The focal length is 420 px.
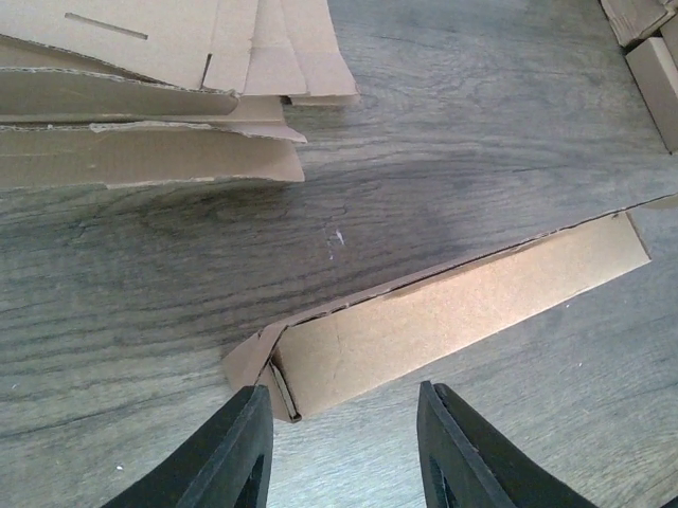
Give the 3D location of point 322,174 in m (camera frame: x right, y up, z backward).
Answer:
(-0.015, 0.063, -0.311)

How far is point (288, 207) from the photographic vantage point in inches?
11.56

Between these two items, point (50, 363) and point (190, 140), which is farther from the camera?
point (190, 140)

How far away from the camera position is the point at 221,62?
29.2 centimetres

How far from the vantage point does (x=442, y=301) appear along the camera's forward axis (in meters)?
0.16

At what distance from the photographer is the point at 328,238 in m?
0.30

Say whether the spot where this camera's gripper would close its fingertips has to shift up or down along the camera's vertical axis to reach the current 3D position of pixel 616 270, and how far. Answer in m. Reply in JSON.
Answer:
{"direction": "up", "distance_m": 0.029}

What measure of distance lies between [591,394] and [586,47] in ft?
1.31

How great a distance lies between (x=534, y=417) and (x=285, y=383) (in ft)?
0.85

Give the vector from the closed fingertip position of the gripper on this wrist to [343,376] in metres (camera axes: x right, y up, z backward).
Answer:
(0.000, -0.004, -0.041)

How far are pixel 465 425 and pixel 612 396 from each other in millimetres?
355

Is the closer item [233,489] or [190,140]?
[233,489]

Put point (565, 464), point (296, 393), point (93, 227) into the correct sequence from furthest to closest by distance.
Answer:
point (565, 464), point (93, 227), point (296, 393)

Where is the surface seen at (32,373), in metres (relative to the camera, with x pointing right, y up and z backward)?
(-0.163, -0.061, -0.215)

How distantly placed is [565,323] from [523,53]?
0.29 metres

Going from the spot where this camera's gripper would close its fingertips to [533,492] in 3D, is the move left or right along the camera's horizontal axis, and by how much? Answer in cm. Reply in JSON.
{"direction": "right", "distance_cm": 2.3}

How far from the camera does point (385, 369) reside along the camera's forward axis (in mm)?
141

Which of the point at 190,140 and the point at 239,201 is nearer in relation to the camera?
the point at 190,140

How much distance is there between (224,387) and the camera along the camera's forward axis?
0.24 meters

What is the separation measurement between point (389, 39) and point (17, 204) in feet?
1.04

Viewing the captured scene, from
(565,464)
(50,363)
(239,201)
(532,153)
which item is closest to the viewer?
(50,363)

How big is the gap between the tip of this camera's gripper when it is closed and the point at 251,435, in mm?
26

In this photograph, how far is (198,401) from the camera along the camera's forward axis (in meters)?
0.24

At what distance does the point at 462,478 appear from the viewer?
2.54 inches

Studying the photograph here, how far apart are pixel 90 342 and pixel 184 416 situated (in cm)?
6.7

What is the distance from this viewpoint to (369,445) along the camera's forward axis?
0.868 feet

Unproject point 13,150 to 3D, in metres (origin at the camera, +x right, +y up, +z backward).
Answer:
(-0.179, 0.058, -0.222)
